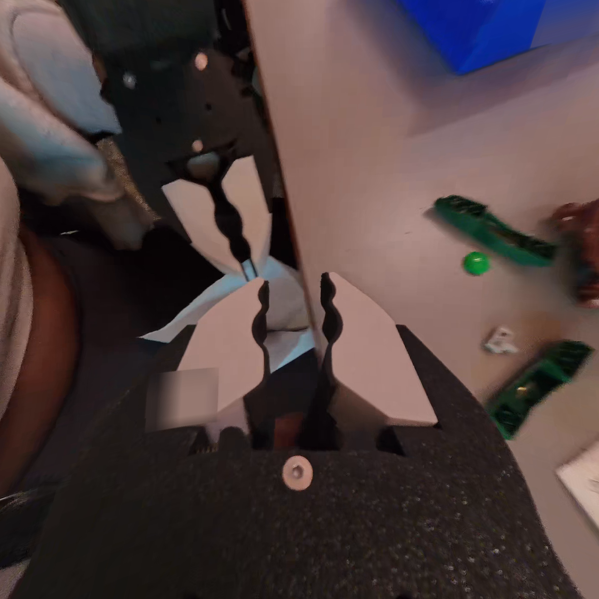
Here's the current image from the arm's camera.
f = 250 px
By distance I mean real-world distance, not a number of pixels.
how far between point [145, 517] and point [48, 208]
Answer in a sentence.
The 3D distance between point [145, 517] and point [48, 208] comes to 33.8 centimeters.
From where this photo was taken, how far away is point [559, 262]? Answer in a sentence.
From where the picture was taken, point [559, 262] is about 17.5 centimeters away.
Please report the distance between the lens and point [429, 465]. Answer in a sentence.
Looking through the camera, point [429, 465] is about 5.4 centimeters away.
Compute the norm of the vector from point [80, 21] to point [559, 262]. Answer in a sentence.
From point [80, 21] to point [559, 262] it is 27.4 centimeters.
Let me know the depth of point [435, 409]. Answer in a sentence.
Judging by eye, point [435, 409] is 6.5 centimeters from the camera.
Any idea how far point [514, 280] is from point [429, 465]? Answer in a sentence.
The actual distance between point [514, 280] and point [429, 465] is close to 17.3 centimeters.
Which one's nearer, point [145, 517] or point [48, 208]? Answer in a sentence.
Of point [145, 517] and point [48, 208], nearest the camera position is point [145, 517].
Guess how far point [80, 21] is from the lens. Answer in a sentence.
Point [80, 21] is at a depth of 7.8 centimeters.
